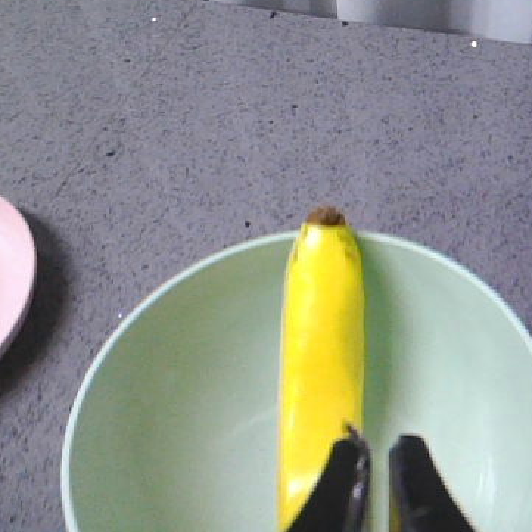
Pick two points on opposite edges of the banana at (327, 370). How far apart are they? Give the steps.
Actual size ≈ 3.8 cm
Opposite edges: (280, 369), (362, 372)
Size in the image = sqrt((362 - 280)^2 + (372 - 369)^2) = 82 px
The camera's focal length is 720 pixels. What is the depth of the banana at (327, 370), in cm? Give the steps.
Depth = focal length * actual size / size in the image = 720 * 3.8 / 82 = 33.4 cm
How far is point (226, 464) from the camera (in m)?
0.352
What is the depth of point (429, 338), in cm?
35.8
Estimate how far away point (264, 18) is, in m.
0.621
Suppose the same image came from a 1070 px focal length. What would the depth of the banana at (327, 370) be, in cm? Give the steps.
Depth = focal length * actual size / size in the image = 1070 * 3.8 / 82 = 49.6 cm
